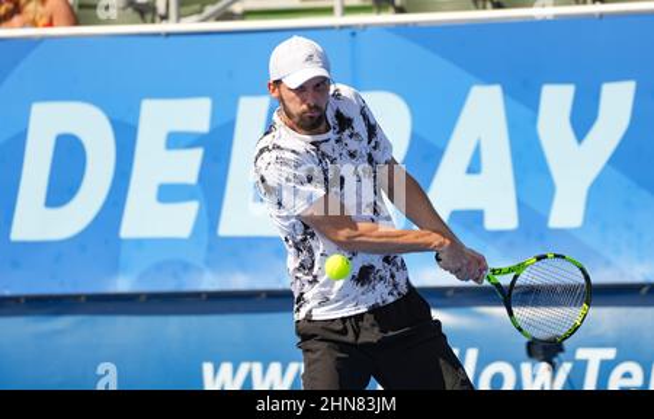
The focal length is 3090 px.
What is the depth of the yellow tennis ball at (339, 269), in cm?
1180.5
